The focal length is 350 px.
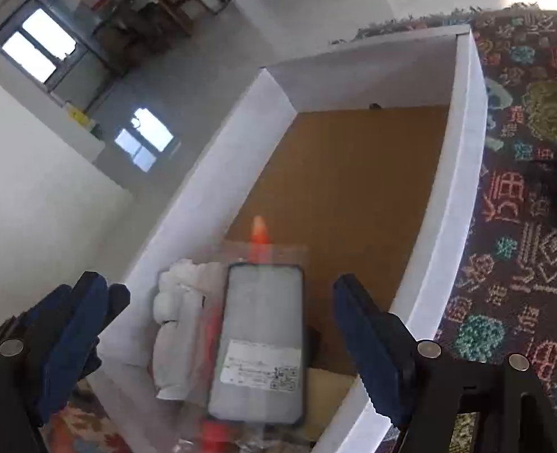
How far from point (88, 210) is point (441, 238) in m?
1.908

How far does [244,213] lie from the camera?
46.7cm

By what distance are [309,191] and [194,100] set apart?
7.242ft

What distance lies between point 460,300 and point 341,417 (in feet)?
0.498

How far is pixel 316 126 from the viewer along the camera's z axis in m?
0.484

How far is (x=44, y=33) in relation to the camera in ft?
11.092

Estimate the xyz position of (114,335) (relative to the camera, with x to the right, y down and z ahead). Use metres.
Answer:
(-0.193, 0.140, 0.376)

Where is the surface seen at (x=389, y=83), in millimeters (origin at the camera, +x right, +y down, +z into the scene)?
(141, -168, 384)

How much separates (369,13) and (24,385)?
6.845ft

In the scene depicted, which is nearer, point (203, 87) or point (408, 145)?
point (408, 145)

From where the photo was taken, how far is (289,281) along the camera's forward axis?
0.309 metres

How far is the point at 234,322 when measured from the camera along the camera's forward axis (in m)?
0.289

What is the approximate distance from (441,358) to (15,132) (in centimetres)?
190.9

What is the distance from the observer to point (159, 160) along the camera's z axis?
2.119m

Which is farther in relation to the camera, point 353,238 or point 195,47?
point 195,47

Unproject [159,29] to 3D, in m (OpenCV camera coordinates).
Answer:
(-1.394, -2.409, 3.567)

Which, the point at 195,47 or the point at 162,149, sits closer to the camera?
the point at 162,149

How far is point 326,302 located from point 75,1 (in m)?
5.265

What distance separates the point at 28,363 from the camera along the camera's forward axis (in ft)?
0.200

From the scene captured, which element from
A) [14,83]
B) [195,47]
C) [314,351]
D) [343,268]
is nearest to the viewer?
[314,351]

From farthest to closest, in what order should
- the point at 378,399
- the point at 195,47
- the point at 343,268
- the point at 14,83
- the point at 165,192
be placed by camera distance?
the point at 195,47 > the point at 14,83 > the point at 165,192 > the point at 343,268 > the point at 378,399

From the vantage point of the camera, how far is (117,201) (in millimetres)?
1847

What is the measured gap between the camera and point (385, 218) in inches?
13.72
